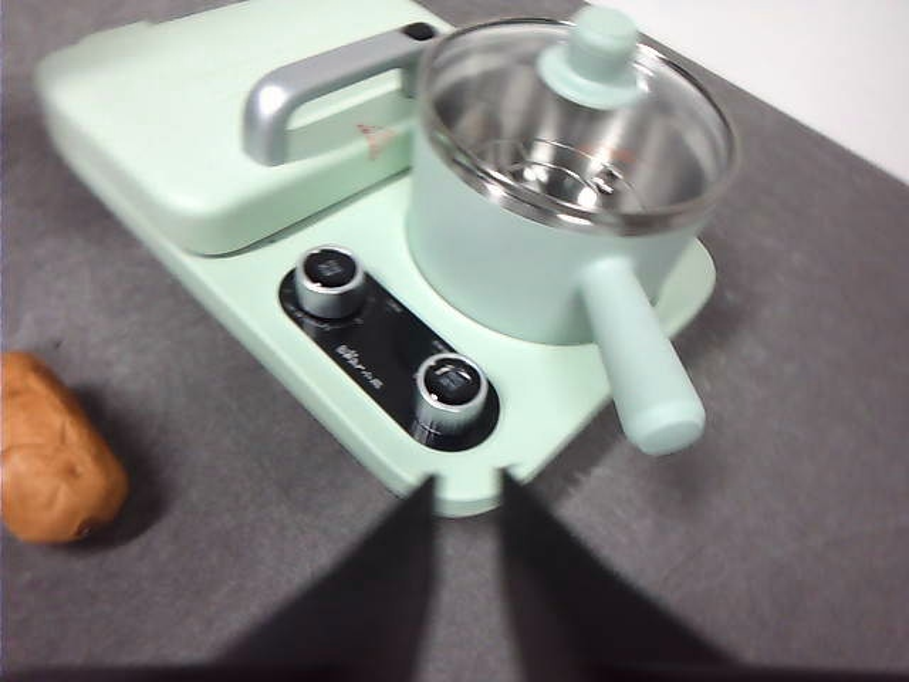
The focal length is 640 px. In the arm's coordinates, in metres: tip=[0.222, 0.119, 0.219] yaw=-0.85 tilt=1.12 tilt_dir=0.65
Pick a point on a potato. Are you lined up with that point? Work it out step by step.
Potato: at (64, 479)
Going straight down, the gripper lands: below the picture
Error right in the picture ≈ -0.146 m
Error up in the picture ≈ 0.073 m
Picture right, in the arm's axes = (cos(yaw), sin(yaw)) = (cos(-0.85), sin(-0.85)) = (0.660, -0.751)
Picture up, in the arm's axes = (-sin(yaw), cos(yaw)) = (0.751, 0.660)
Move = error right · picture right + error up · picture up = -0.146 · (0.660, -0.751) + 0.073 · (0.751, 0.660) = (-0.042, 0.158) m
Target = tip + move = (0.222, 0.119) + (-0.042, 0.158) = (0.180, 0.277) m
Distance to move = √((-0.042)² + 0.158²) = 0.163 m
Lined up (within 0.02 m)? 0.163 ≥ 0.02, so no
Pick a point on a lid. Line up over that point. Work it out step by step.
Lid: at (619, 105)
Going straight down, the gripper lands: below the picture
Error right in the picture ≈ 0.071 m
Error up in the picture ≈ 0.212 m
Picture right, in the arm's axes = (cos(yaw), sin(yaw)) = (cos(-0.85), sin(-0.85)) = (0.660, -0.751)
Picture up, in the arm's axes = (-sin(yaw), cos(yaw)) = (0.751, 0.660)
Move = error right · picture right + error up · picture up = 0.071 · (0.660, -0.751) + 0.212 · (0.751, 0.660) = (0.206, 0.087) m
Target = tip + move = (0.222, 0.119) + (0.206, 0.087) = (0.428, 0.206) m
Distance to move = √(0.206² + 0.087²) = 0.224 m
Lined up before moving (within 0.02 m)? 0.224 ≥ 0.02, so no
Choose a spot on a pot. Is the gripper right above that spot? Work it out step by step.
Pot: at (588, 223)
Going straight down, the gripper lands: below the picture
Error right in the picture ≈ 0.058 m
Error up in the picture ≈ 0.158 m
Picture right, in the arm's axes = (cos(yaw), sin(yaw)) = (cos(-0.85), sin(-0.85)) = (0.660, -0.751)
Picture up, in the arm's axes = (-sin(yaw), cos(yaw)) = (0.751, 0.660)
Move = error right · picture right + error up · picture up = 0.058 · (0.660, -0.751) + 0.158 · (0.751, 0.660) = (0.157, 0.061) m
Target = tip + move = (0.222, 0.119) + (0.157, 0.061) = (0.379, 0.180) m
Distance to move = √(0.157² + 0.061²) = 0.168 m
Lined up (within 0.02 m)? 0.168 ≥ 0.02, so no
